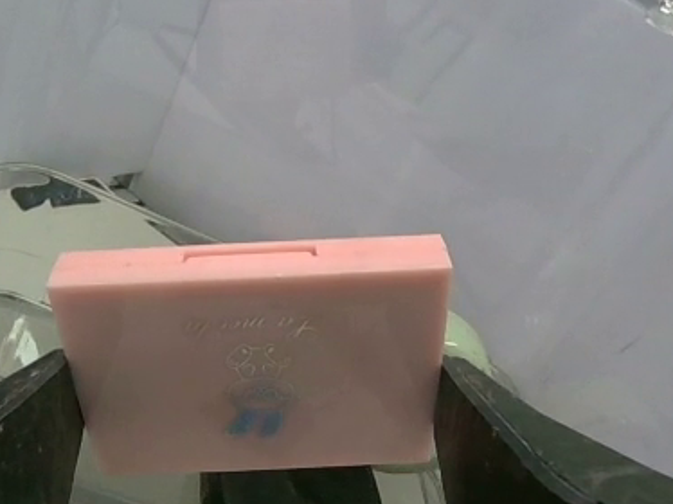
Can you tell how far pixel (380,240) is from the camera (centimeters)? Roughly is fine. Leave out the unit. 13
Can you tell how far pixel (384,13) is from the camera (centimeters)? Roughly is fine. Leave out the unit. 57
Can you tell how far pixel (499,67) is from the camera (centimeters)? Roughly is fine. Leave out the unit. 54
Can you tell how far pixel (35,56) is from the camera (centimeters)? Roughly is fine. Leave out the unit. 53
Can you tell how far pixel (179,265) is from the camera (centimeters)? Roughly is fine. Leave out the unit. 13
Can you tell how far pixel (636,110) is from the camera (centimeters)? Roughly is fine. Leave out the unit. 50
